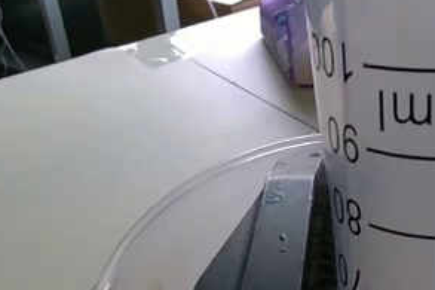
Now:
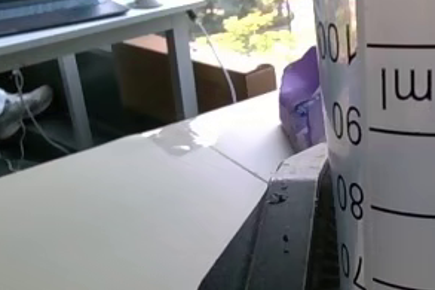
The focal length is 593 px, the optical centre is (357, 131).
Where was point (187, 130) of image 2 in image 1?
[167, 42]
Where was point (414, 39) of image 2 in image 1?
moved
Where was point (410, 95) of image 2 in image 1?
moved
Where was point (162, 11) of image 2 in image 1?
out of view
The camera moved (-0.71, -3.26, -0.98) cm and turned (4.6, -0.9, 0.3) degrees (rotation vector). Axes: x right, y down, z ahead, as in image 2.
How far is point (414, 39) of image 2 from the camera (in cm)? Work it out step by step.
Match in image 1: it moved, so can't triangulate
Estimated depth ≈ 6.6 cm
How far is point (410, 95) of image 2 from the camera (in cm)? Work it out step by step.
Match in image 1: it moved, so can't triangulate
Estimated depth ≈ 6.8 cm
